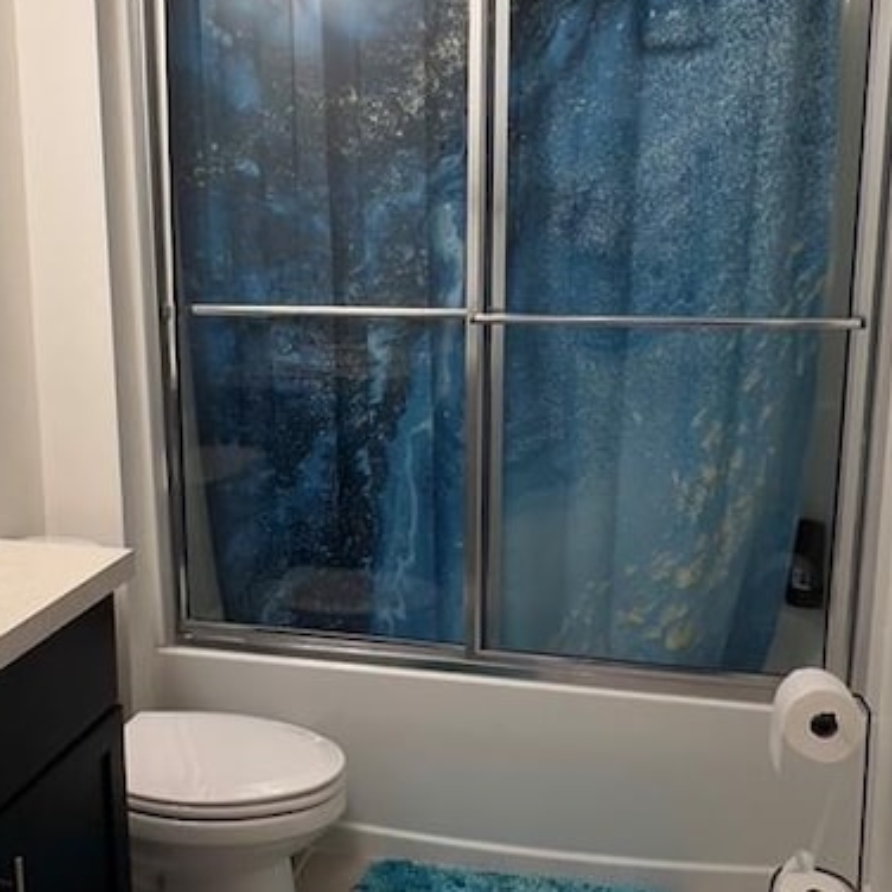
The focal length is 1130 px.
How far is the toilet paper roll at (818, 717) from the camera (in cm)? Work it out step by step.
Endpoints: (820, 668), (820, 767)
Real size ≈ 16.9 cm
Apparent size = 767 - 668 = 99 px
Depth = focal length × real size / apparent size = 1130 × 16.9 / 99 = 192.9 cm
